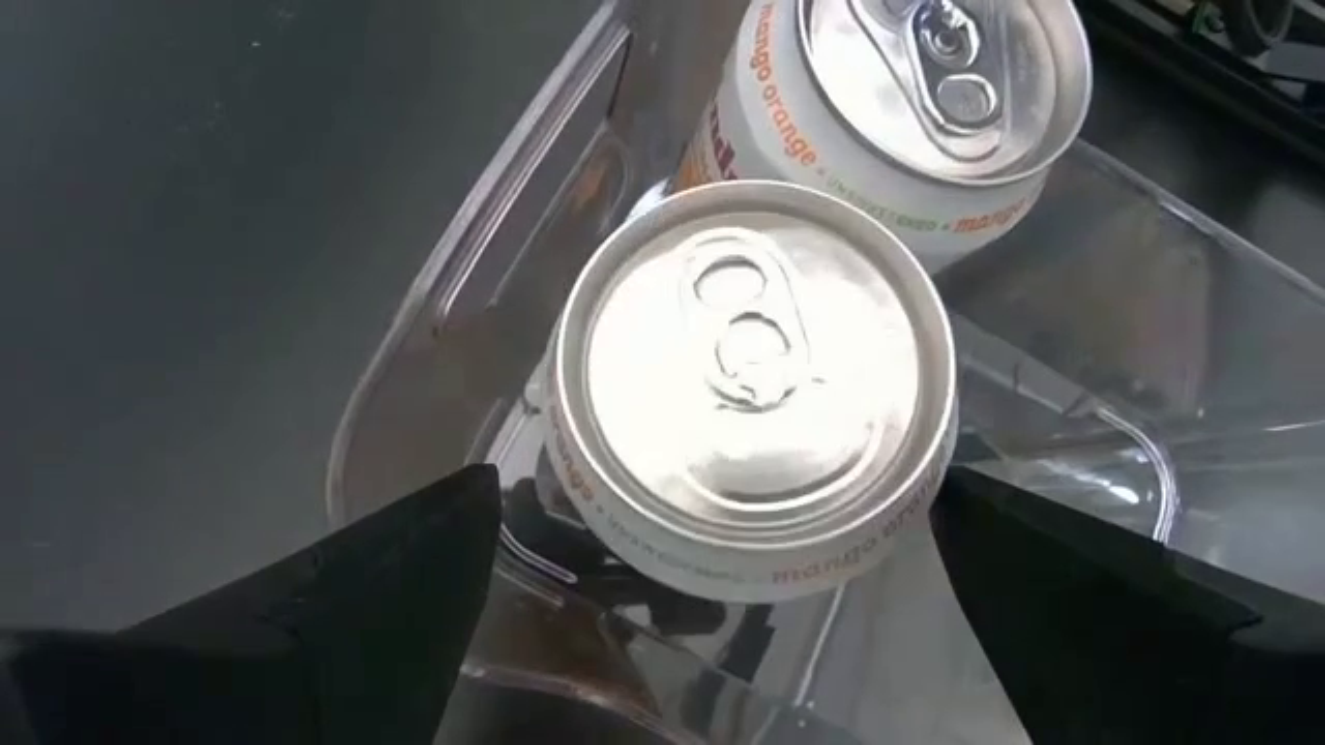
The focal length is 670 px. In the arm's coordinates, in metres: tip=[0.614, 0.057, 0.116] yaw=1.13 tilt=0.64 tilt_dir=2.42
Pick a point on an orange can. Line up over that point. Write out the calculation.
Orange can: at (750, 388)
Going straight down, the gripper lands at: (730, 496)
Error right in the image: about -0.002 m
Error up in the image: about 0.013 m
Image right, in the arm's axes = (cos(yaw), sin(yaw)) = (cos(1.13), sin(1.13)) = (0.427, 0.904)
Image up, in the arm's axes = (-sin(yaw), cos(yaw)) = (-0.904, 0.427)
Move = error right * image right + error up * image up = -0.002 * (0.427, 0.904) + 0.013 * (-0.904, 0.427) = (-0.013, 0.004) m
New position = tip + move = (0.614, 0.057) + (-0.013, 0.004) = (0.601, 0.061) m
Distance to move = sqrt((-0.013)^2 + 0.004^2) = 0.014 m
Lined up already (within 0.02 m)? 0.014 < 0.02, so yes
